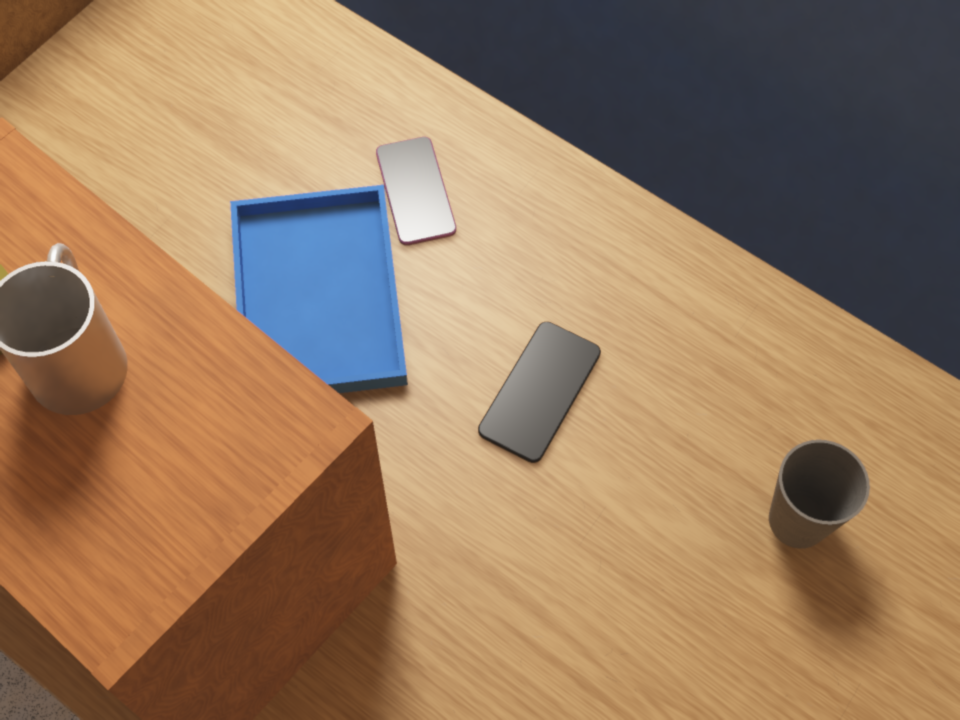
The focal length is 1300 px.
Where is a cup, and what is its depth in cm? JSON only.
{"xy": [817, 492], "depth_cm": 136.1}
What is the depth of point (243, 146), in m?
1.578
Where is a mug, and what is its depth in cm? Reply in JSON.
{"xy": [49, 322], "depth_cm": 102.7}
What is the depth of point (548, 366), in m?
1.439
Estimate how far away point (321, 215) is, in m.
1.531
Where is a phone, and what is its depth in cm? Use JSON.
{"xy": [539, 392], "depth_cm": 142.5}
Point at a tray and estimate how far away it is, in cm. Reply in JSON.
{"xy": [323, 283], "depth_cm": 149.0}
